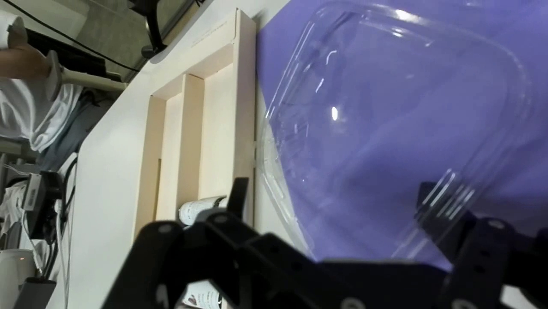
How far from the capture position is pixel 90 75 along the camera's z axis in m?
1.224

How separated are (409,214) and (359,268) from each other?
109 mm

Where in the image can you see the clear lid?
[295,64]

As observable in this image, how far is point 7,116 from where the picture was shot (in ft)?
3.922

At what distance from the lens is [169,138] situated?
0.404 meters

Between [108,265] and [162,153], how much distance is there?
19.6 centimetres

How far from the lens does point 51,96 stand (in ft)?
3.704

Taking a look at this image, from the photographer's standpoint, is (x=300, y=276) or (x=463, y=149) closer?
(x=300, y=276)

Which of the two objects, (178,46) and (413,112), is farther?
(178,46)

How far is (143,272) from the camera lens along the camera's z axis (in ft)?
0.287

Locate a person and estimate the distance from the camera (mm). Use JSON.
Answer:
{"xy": [30, 86], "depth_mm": 1116}

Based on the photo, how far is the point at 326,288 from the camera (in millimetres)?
74

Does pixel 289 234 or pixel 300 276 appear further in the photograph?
pixel 289 234

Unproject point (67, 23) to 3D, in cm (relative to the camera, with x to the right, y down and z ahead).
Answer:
(-263.3, -168.2, 398.5)

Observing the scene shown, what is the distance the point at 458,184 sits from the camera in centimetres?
17.4

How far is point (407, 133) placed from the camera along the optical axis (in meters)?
0.199

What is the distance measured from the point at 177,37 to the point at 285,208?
32.6cm

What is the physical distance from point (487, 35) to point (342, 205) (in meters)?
0.133

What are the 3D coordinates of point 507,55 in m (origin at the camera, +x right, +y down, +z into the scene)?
(0.126, -0.055, 0.170)
